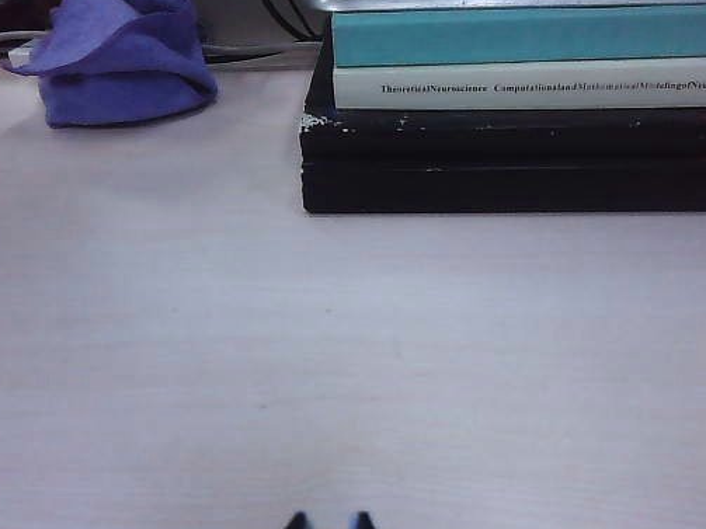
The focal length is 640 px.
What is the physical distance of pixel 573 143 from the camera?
0.34 metres

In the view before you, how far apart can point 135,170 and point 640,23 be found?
31.6 cm

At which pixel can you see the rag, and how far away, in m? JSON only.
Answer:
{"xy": [122, 48], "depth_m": 0.454}

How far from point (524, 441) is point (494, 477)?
20mm

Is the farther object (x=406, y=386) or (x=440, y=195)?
(x=440, y=195)

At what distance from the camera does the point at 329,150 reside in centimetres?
35.7

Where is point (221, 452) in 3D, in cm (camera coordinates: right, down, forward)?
(-5.0, 7.1, 24.4)

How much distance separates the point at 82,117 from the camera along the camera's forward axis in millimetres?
468

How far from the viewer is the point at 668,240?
1.088 ft

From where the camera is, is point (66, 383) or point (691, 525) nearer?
point (691, 525)

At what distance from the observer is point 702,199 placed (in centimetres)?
34.7

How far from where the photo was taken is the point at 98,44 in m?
0.45

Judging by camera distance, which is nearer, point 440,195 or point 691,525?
point 691,525

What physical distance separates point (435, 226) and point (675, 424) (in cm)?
16.2

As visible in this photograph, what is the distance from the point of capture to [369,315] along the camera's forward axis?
0.30 metres

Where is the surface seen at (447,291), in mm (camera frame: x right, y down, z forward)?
(46, 13, 310)

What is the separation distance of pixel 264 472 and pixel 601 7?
0.29m

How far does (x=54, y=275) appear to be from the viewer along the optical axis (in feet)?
1.12
